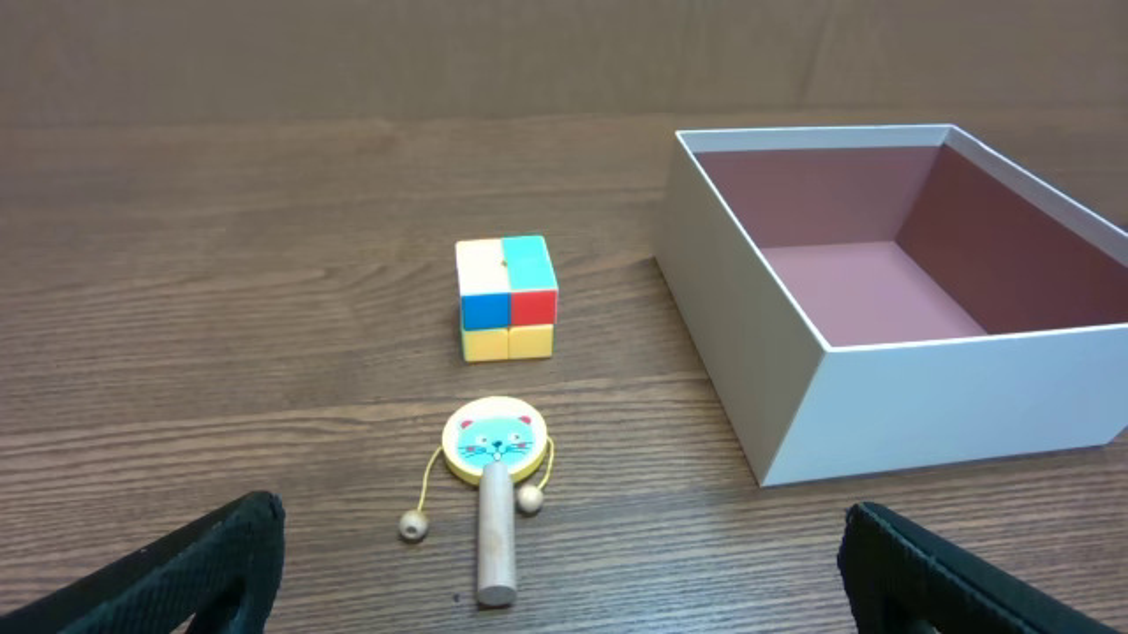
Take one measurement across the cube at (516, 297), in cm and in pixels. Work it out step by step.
Real span ≈ 4.9 cm
Edge pixels: (461, 300), (557, 295)
Span in pixels = √((557 − 461)² + (300 − 295)²) = 96 px
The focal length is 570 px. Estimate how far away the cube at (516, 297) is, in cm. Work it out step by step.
Distance from the camera = focal length × real span ÷ span in pixels = 570 × 4.9 ÷ 96 = 29.1 cm
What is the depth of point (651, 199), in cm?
46.2
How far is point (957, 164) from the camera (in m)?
0.363
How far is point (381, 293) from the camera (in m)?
0.362
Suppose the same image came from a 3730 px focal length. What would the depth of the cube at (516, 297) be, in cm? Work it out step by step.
Distance from the camera = focal length × real span ÷ span in pixels = 3730 × 4.9 ÷ 96 = 190.4 cm
